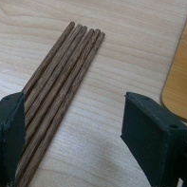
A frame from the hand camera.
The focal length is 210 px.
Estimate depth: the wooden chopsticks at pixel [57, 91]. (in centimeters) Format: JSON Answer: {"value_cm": 14.7}
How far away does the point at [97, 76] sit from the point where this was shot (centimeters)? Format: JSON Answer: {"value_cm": 16.2}
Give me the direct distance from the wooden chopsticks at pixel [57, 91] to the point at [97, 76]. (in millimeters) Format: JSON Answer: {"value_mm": 34}
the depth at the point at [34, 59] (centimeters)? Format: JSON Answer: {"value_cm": 16.3}
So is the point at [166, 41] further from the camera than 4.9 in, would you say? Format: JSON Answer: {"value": true}
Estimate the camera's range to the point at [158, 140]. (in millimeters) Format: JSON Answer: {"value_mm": 79}
